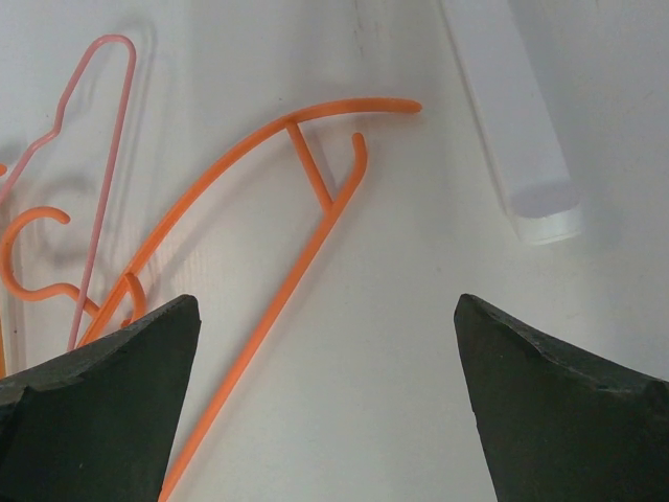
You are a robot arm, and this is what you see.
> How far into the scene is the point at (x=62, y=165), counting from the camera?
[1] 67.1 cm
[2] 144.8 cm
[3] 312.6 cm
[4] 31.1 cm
4
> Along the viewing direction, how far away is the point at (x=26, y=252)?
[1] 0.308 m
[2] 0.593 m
1
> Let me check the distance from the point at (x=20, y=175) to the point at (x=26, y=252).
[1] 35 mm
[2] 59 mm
2
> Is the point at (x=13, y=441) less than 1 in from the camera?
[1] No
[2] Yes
1
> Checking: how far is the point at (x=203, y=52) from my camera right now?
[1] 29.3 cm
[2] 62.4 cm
1
